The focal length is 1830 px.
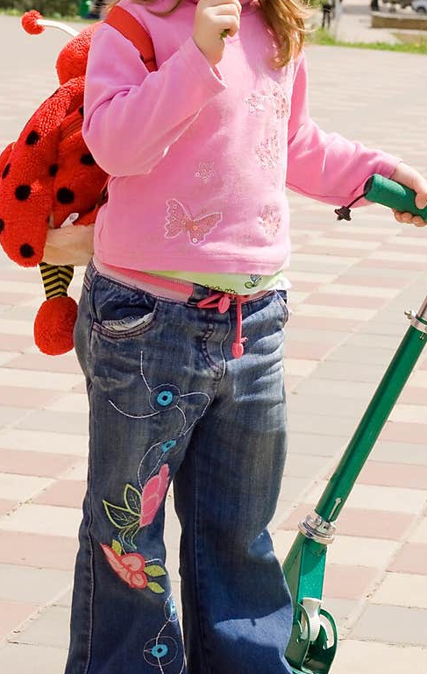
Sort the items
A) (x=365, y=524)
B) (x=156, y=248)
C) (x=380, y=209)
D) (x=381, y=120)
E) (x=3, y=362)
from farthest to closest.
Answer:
1. (x=381, y=120)
2. (x=380, y=209)
3. (x=3, y=362)
4. (x=365, y=524)
5. (x=156, y=248)

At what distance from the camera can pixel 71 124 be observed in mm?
3107

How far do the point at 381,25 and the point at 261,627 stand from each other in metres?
53.2

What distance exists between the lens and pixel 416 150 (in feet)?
44.9

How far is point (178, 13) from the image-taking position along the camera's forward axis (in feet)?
9.85

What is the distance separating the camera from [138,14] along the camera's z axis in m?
2.99

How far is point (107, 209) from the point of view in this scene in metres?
3.06

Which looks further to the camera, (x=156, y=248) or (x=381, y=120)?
(x=381, y=120)

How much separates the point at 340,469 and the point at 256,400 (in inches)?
12.3

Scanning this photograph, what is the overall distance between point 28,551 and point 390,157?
1553 millimetres

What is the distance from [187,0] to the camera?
3020mm

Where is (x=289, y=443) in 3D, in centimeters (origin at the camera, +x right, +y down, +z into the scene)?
(23, 32, 551)

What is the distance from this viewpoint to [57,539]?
4.47m

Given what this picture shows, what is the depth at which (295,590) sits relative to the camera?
3471 millimetres

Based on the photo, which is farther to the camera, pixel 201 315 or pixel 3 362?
pixel 3 362

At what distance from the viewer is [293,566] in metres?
3.50

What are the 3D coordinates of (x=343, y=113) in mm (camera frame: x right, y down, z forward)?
(1183, -2040, 16643)

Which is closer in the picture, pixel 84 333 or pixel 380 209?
pixel 84 333

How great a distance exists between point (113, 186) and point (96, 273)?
0.17 m

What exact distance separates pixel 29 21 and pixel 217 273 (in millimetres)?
615

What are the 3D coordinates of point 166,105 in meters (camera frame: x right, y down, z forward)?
(-0.07, -0.35, 2.80)

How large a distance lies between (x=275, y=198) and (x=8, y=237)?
457 mm

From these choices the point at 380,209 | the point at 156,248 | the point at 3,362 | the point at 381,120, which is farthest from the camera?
the point at 381,120
